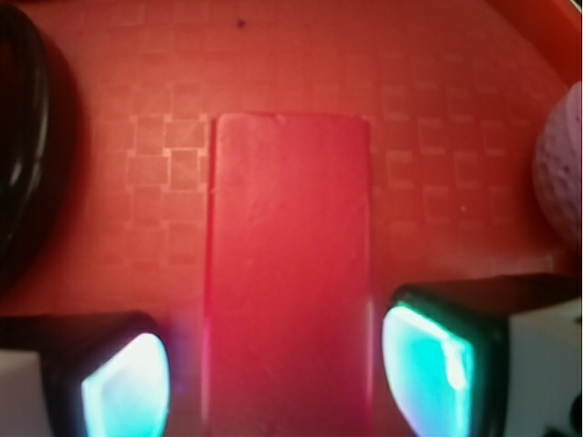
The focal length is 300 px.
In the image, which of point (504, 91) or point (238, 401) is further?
point (504, 91)

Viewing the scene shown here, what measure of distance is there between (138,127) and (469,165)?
0.257ft

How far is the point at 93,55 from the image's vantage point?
7.0 centimetres

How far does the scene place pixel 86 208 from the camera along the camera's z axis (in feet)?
0.217

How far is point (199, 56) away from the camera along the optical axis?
71 millimetres

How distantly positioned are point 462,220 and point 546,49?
5.7cm

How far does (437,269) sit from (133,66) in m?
0.086

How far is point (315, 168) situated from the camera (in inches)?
2.12

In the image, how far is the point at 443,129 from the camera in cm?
7.0

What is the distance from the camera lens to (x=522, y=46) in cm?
7.3

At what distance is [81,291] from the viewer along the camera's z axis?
64 millimetres

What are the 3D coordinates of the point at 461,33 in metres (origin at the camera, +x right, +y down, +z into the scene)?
(0.048, -0.050, 0.073)

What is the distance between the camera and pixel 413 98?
0.231ft

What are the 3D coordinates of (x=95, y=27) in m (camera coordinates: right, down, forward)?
(-0.046, -0.050, 0.071)

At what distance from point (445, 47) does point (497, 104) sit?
0.019 m

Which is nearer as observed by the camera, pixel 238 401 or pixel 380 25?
pixel 238 401

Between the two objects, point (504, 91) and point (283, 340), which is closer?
point (283, 340)

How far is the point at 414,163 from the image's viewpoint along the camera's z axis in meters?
0.069

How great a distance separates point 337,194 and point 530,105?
6.3 centimetres

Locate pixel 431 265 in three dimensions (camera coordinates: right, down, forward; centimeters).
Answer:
(3.4, 0.9, 6.6)

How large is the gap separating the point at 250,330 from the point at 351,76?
0.061 m
